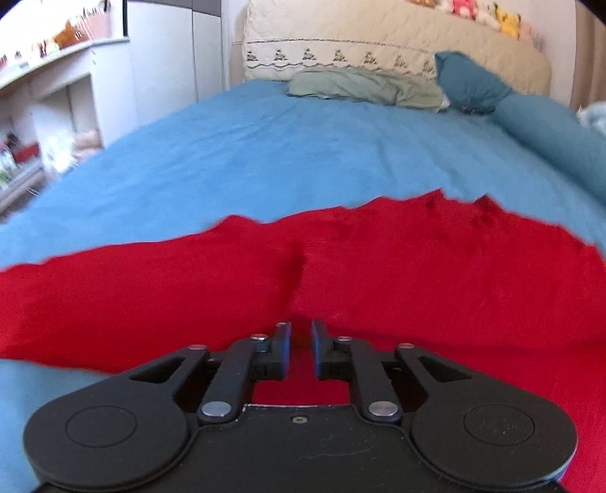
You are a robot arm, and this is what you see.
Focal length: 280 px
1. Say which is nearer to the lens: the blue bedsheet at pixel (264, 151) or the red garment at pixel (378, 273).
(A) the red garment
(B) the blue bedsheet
A
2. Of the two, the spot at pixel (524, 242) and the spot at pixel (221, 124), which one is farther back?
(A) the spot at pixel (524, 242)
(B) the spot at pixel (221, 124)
B
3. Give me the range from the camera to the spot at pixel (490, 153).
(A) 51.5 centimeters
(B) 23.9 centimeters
A
